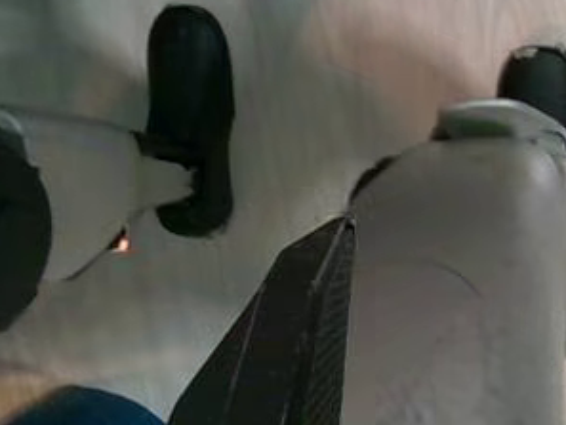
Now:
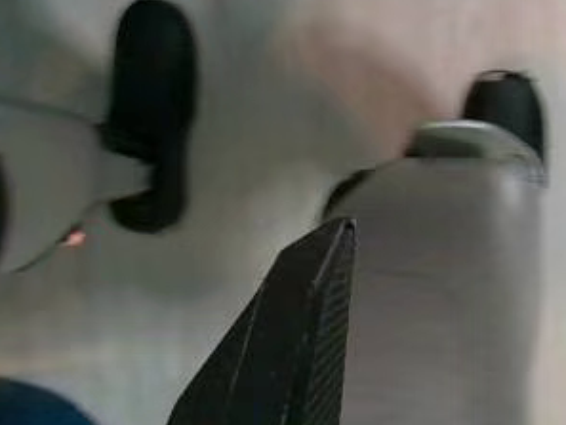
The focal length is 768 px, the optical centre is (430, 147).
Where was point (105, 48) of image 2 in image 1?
[141, 58]
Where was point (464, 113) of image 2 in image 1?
[497, 92]
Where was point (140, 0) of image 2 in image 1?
[169, 8]
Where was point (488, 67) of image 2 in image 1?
[520, 44]
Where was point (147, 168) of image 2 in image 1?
[189, 173]
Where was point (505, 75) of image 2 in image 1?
[538, 50]
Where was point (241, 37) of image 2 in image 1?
[271, 35]
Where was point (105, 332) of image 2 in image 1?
[166, 336]
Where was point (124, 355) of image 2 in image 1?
[186, 357]
